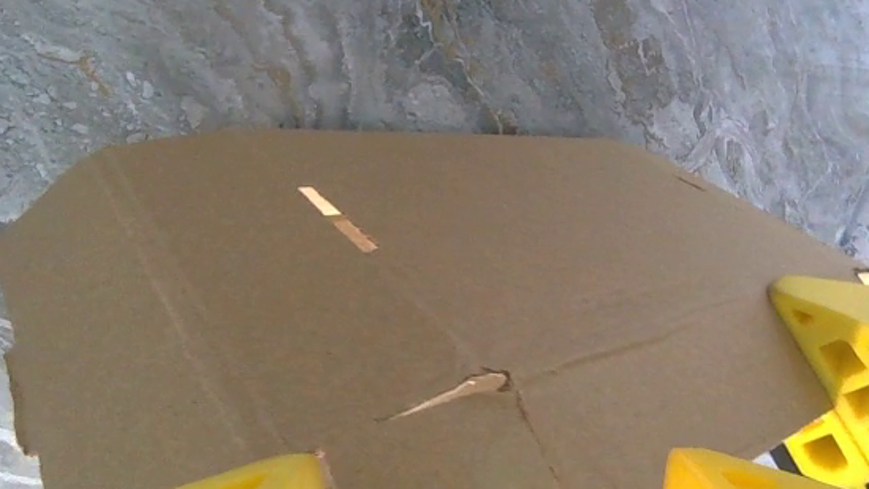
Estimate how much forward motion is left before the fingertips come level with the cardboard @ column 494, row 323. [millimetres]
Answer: 53 mm
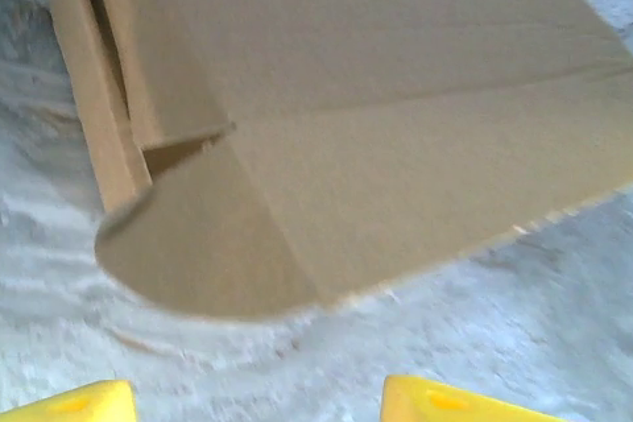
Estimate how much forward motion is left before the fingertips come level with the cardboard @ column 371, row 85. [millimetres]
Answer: 64 mm
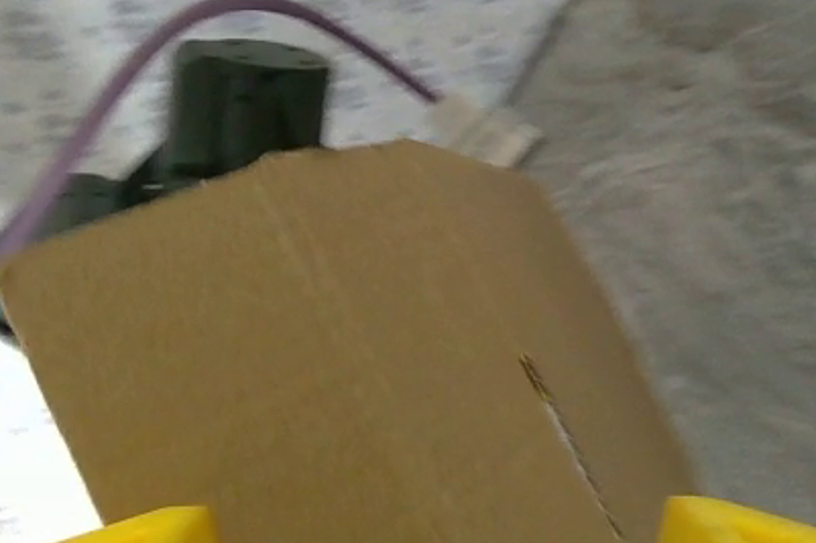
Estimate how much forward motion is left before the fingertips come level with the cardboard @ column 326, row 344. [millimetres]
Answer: 26 mm
